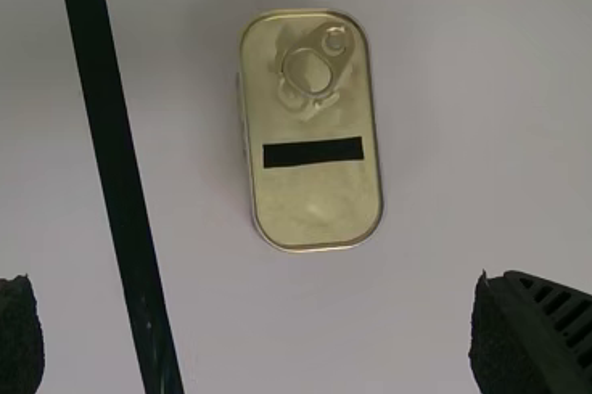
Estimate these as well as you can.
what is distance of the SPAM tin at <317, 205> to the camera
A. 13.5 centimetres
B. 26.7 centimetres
B.
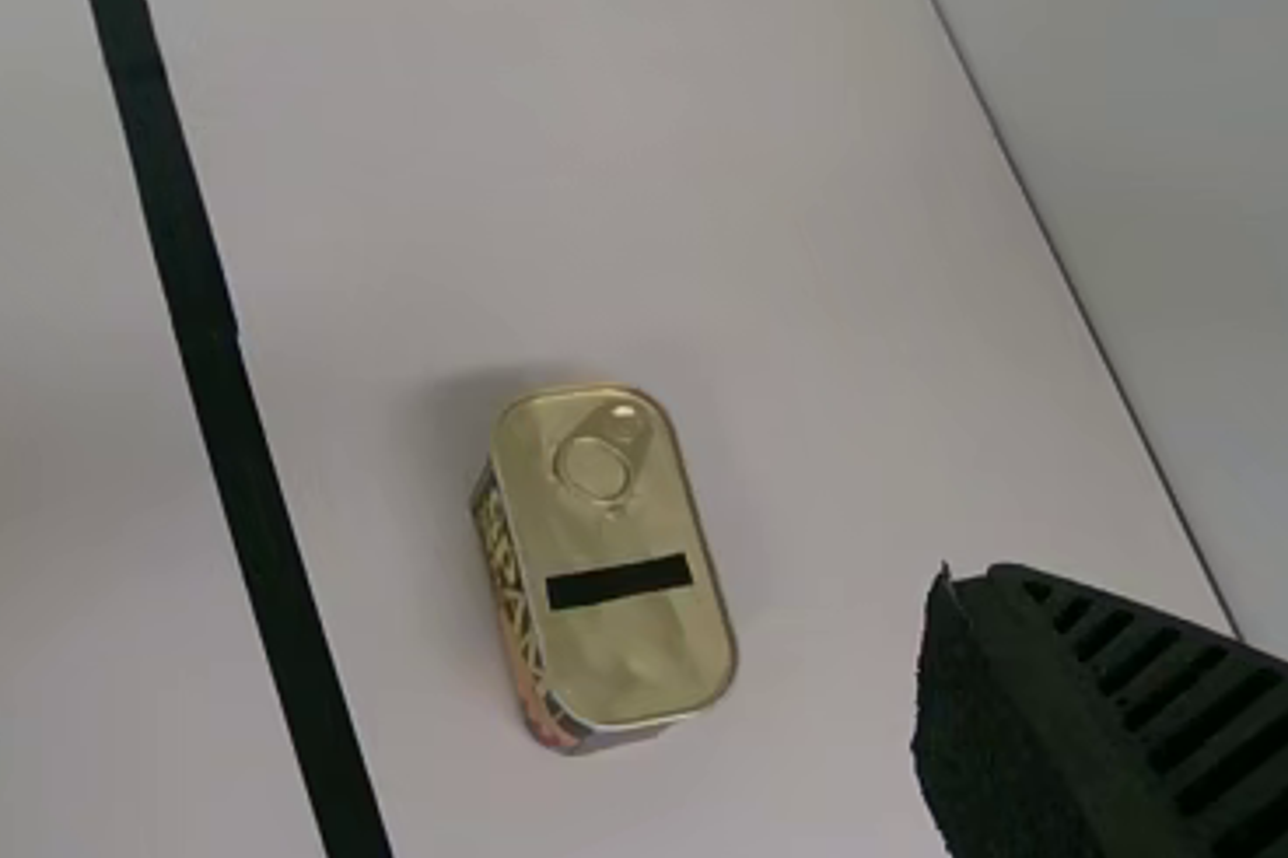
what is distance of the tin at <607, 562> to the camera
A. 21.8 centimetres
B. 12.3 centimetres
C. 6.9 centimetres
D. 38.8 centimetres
D.
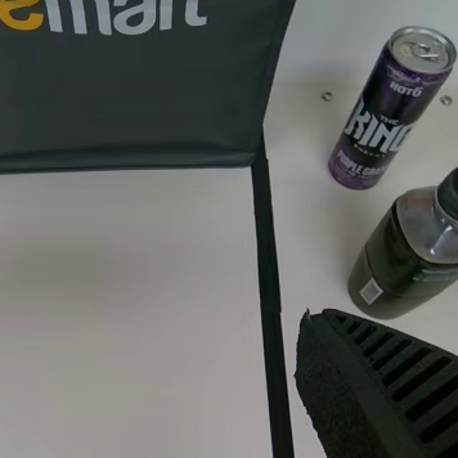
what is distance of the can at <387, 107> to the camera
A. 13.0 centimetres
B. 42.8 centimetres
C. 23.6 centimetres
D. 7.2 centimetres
B.
